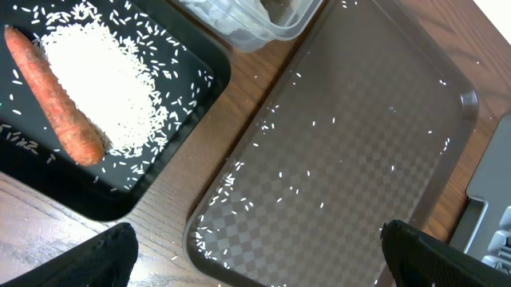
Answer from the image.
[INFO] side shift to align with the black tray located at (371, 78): 152 millimetres to the right.
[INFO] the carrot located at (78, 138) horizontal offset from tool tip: 152 millimetres to the left.
